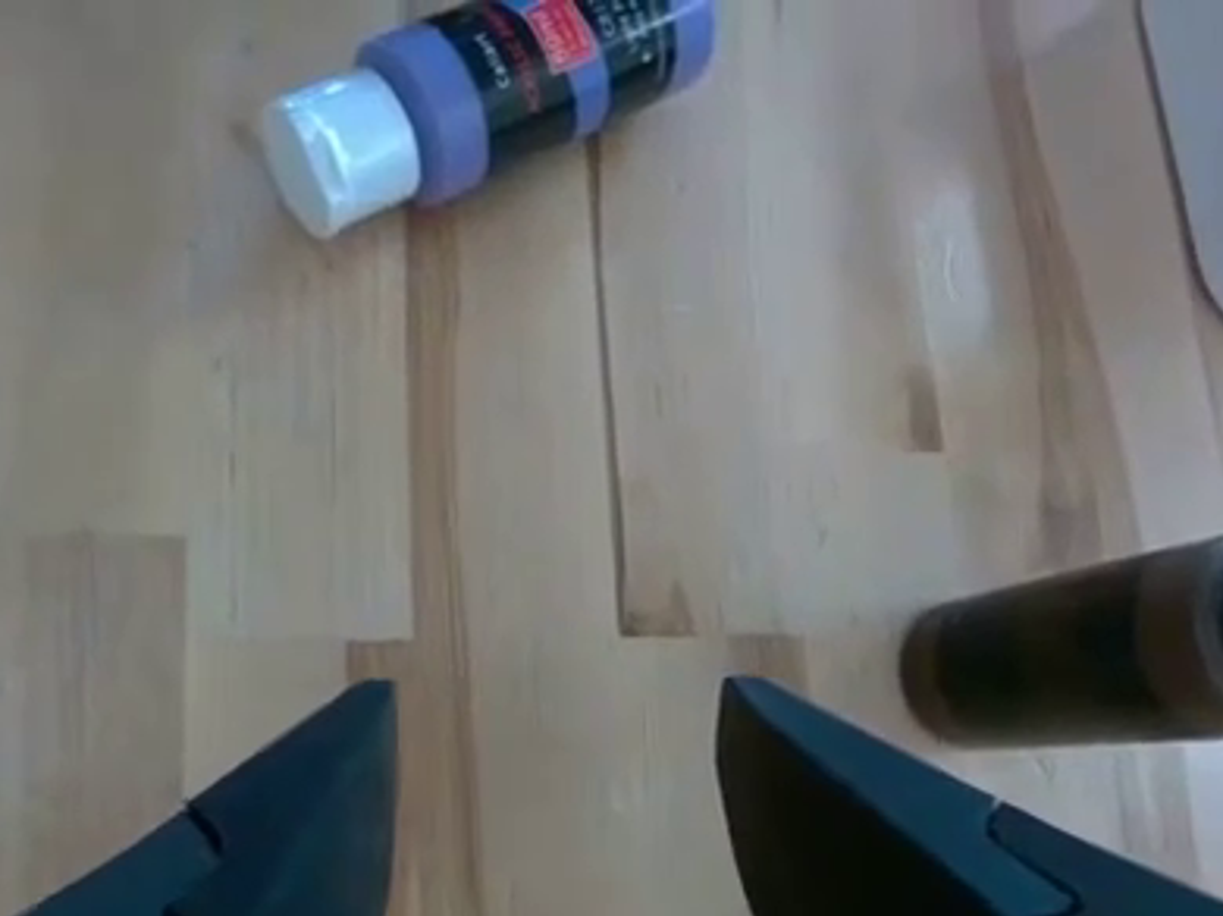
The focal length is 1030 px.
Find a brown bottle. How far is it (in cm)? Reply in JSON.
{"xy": [1092, 657], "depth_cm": 17.9}
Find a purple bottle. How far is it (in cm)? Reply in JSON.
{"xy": [506, 76], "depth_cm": 19.8}
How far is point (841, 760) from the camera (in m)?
0.085
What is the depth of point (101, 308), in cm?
20.0
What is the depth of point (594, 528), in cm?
21.8
